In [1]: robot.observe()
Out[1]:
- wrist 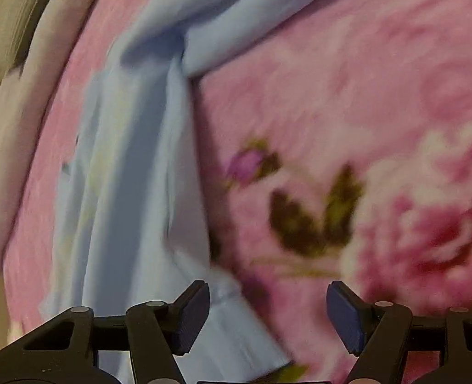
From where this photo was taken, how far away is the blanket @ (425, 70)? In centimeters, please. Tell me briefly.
Close to 16.3 centimetres.

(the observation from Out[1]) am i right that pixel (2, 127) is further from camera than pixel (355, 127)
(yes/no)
yes

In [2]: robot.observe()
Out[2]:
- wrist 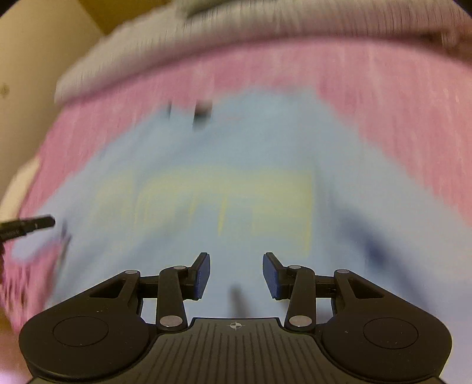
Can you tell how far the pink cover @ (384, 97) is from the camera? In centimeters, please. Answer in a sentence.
The camera is 20.8 centimetres from the pink cover @ (384, 97).

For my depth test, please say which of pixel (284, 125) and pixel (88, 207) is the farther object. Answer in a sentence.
The more distant is pixel (88, 207).

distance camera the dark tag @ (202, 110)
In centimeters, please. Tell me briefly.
Maybe 31.2 centimetres.

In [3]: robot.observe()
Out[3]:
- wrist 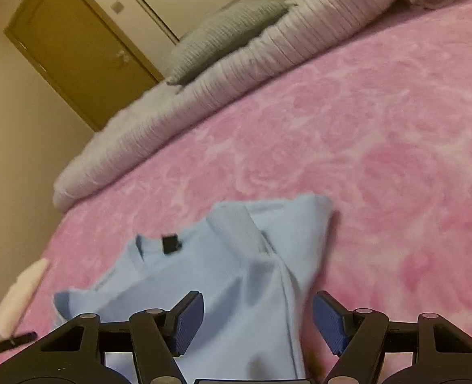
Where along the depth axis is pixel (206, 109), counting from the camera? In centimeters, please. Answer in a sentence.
Pixel (206, 109) sits about 74.0 centimetres away.

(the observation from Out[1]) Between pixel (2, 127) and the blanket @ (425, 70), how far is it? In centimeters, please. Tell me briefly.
approx 97.9 centimetres

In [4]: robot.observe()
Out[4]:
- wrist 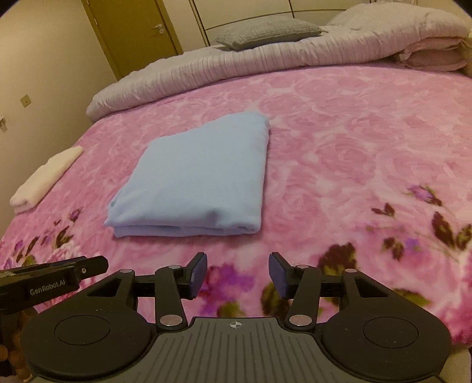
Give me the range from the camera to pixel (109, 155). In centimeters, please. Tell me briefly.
Roughly 54.8 centimetres from the viewpoint.

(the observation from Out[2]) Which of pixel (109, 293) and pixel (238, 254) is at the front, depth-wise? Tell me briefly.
Looks like pixel (109, 293).

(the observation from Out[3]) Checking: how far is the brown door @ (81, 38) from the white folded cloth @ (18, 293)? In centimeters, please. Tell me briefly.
roughly 181.1 centimetres

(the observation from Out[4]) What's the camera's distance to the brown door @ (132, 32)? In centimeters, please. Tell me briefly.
Maybe 145.9 centimetres.

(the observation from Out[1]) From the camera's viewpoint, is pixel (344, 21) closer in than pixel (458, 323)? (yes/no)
no

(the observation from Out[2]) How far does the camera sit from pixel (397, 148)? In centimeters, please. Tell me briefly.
Roughly 17.7 centimetres from the viewpoint.

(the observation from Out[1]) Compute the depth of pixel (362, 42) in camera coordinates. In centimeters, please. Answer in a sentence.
That's 19.4 centimetres.

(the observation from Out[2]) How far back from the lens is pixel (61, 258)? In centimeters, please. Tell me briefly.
Close to 28.2 centimetres.

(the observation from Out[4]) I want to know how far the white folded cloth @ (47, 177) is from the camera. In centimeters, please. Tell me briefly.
Somewhere near 55.4 centimetres.

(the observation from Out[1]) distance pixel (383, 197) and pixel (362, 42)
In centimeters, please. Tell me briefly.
roughly 10.2 centimetres

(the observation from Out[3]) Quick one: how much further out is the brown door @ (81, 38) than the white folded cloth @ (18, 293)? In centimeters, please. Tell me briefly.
Close to 97.2 centimetres.

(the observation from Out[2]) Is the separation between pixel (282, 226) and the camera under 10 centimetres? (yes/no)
no

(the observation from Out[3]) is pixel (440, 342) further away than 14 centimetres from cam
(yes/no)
no

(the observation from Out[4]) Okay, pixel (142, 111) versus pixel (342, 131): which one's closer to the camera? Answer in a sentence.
Pixel (342, 131) is nearer the lens.

